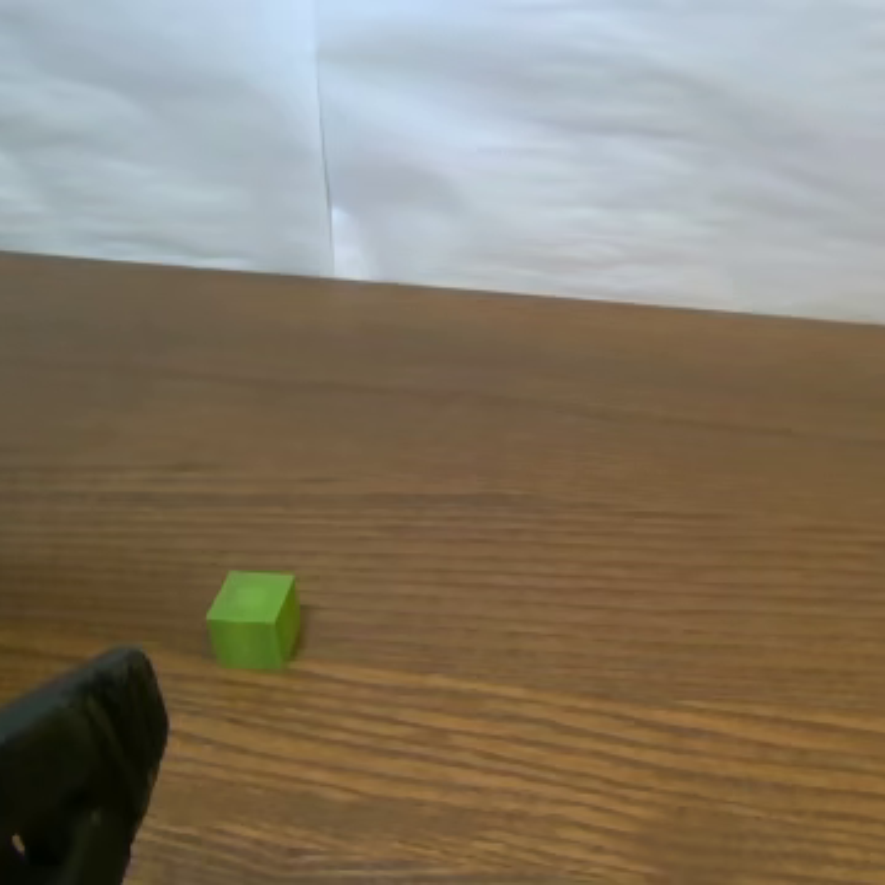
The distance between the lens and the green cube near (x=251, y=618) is 304 mm.
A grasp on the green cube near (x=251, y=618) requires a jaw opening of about 33 mm.
